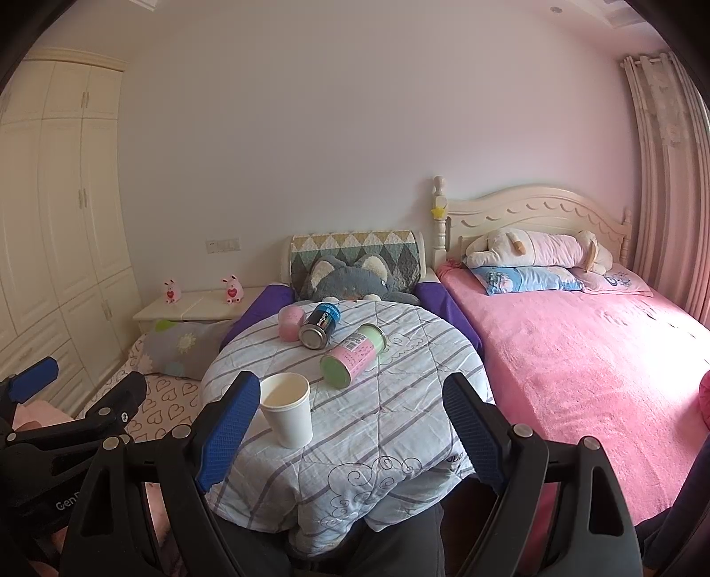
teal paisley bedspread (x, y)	not in the image
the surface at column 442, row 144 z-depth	1.3 meters
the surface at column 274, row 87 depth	1.2 meters
